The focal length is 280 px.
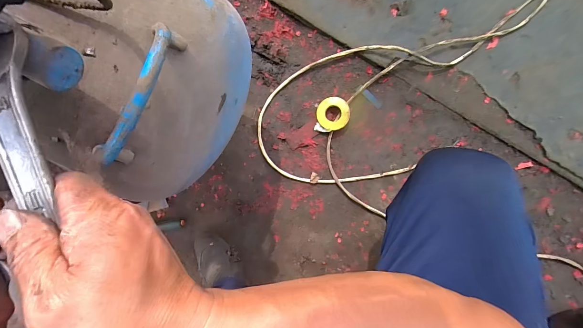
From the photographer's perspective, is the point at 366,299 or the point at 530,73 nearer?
the point at 366,299

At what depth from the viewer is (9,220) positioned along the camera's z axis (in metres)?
0.137

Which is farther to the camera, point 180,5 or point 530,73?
point 530,73

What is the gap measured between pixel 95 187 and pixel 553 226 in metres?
0.838

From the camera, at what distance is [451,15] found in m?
0.607

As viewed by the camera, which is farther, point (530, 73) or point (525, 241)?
point (530, 73)

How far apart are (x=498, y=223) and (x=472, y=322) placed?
0.486ft

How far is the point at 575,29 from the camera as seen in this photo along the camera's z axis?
0.617 m

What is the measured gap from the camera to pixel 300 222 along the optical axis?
2.169ft

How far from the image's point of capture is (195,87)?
0.963ft

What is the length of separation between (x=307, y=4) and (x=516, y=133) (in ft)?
1.763

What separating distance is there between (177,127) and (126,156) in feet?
0.188

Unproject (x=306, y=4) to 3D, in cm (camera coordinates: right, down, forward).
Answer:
(3.3, -35.7, 62.0)

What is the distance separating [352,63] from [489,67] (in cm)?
28.5

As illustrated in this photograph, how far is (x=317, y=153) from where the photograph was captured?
2.126ft

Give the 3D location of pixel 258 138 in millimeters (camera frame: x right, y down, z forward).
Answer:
(-79, -61, 652)

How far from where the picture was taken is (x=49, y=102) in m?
0.259

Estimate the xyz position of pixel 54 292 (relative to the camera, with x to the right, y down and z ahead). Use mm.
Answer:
(-103, 56, 120)

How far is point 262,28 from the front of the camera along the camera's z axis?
2.113 feet

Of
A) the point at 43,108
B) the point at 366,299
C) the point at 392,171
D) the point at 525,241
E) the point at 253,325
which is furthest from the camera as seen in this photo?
the point at 392,171

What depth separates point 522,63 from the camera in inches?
23.60

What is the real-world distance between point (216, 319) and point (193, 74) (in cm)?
23.0

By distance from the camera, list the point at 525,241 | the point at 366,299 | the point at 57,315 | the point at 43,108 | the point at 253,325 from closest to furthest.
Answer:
1. the point at 57,315
2. the point at 253,325
3. the point at 366,299
4. the point at 43,108
5. the point at 525,241
